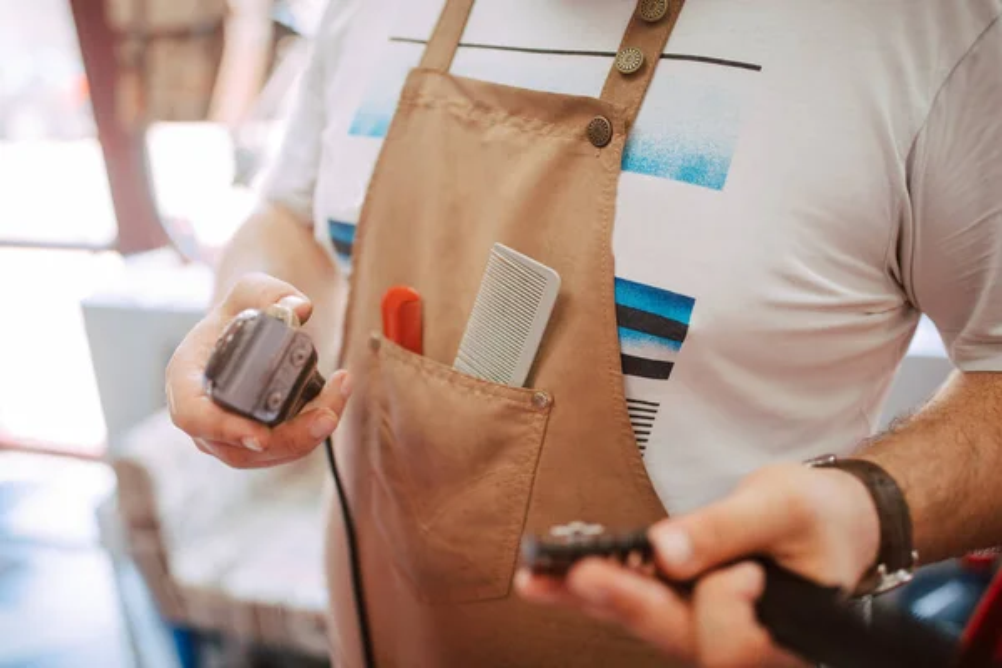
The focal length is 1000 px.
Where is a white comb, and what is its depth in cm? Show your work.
Location: (508, 318)
Edge pixels: (488, 379), (526, 258)
Span in the image = √((526 − 488)² + (379 − 258)²) = 127 px
True span ≈ 7.3 cm
Depth = focal length × true span ÷ span in the image = 1000 × 7.3 ÷ 127 = 57.5 cm
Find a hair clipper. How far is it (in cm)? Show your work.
Location: (264, 366)
Edge pixels: (249, 418), (281, 306)
Span in the image = √((281 − 249)² + (418 − 306)²) = 116 px
True span ≈ 6.1 cm
Depth = focal length × true span ÷ span in the image = 1000 × 6.1 ÷ 116 = 52.6 cm
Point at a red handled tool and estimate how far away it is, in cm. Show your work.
Location: (403, 318)
Edge pixels: (396, 286), (411, 351)
Span in the image = √((411 − 396)² + (351 − 286)²) = 67 px
True span ≈ 4.1 cm
Depth = focal length × true span ÷ span in the image = 1000 × 4.1 ÷ 67 = 61.2 cm
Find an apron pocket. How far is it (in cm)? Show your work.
Location: (451, 473)
Edge pixels: (428, 359), (471, 600)
Span in the image = √((471 − 428)² + (600 − 359)²) = 245 px
True span ≈ 14.7 cm
Depth = focal length × true span ÷ span in the image = 1000 × 14.7 ÷ 245 = 60.0 cm
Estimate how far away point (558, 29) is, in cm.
59.2
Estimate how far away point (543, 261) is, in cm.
56.9
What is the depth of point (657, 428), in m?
0.562
